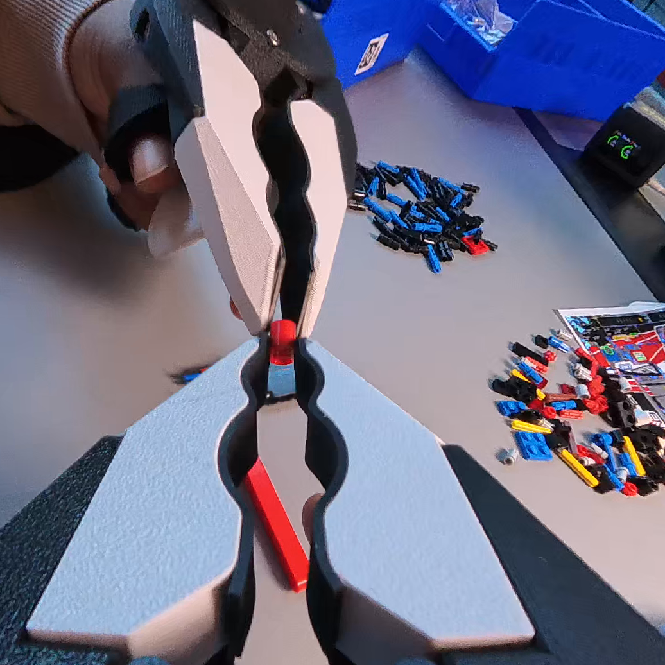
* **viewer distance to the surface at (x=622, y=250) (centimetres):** 50.7
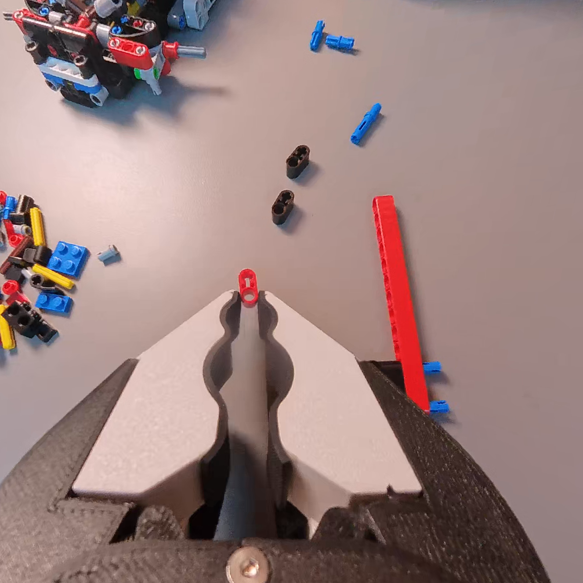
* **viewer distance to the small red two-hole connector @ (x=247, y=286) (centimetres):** 15.0
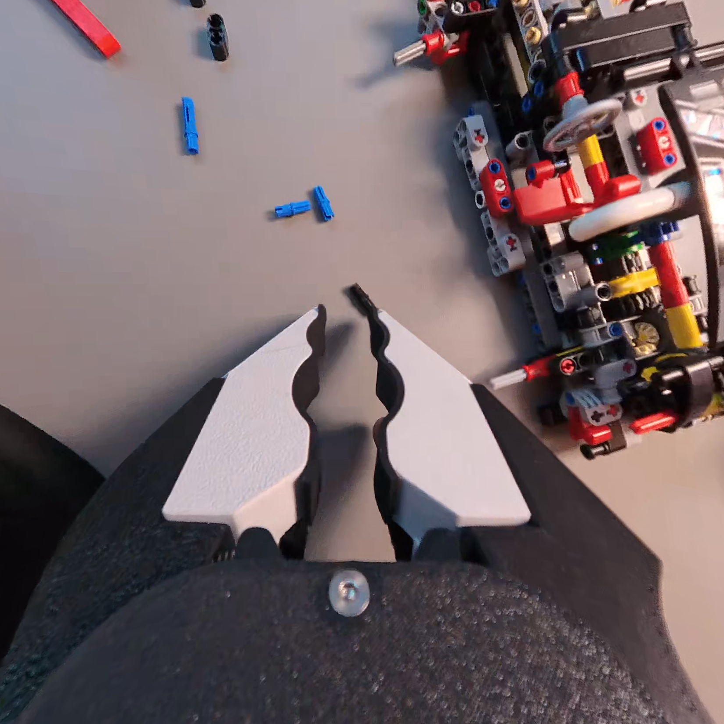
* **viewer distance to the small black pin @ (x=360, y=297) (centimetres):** 15.9
